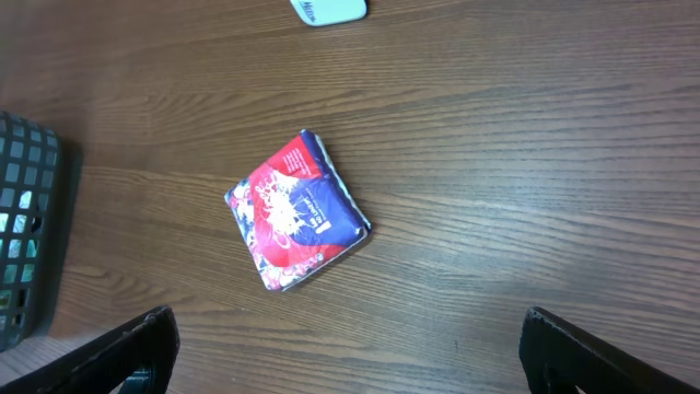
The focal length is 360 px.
Q: distance between pixel (201,258) and pixel (43,152)?
1: 120.0 centimeters 2: 32.3 centimeters 3: 62.3 centimeters
Answer: 2
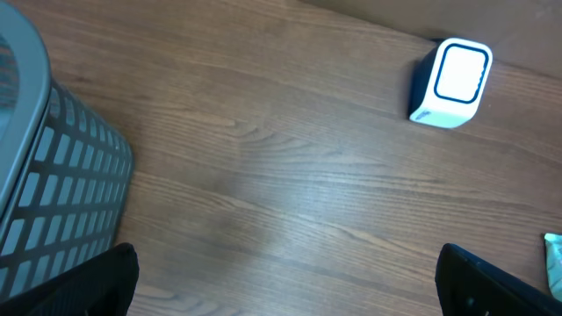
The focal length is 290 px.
Q: distance between pixel (422,54) and pixel (197,178)?
1: 46.2 centimeters 2: 78.8 centimeters 3: 134.6 centimeters 4: 27.0 centimeters
Answer: 1
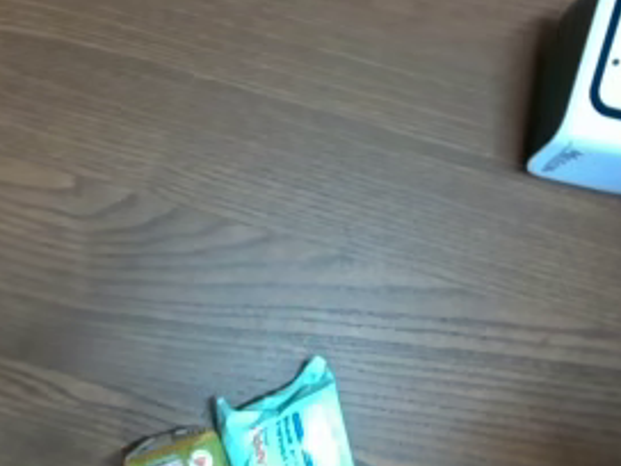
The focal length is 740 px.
Q: distance between pixel (33,190) and pixel (26,435)?
1: 15.3 centimeters 2: 10.3 centimeters 3: 7.0 centimeters
Answer: 1
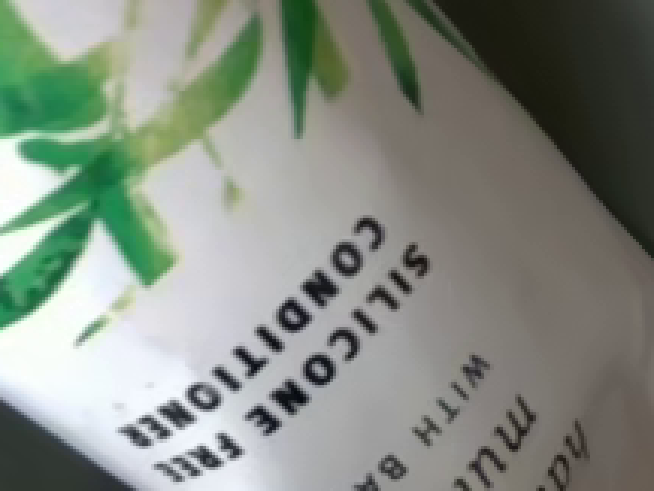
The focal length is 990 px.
Q: distance between pixel (652,195) and pixel (168,240)?
1: 3.4 centimeters 2: 5.7 centimeters 3: 2.0 centimeters
Answer: 2
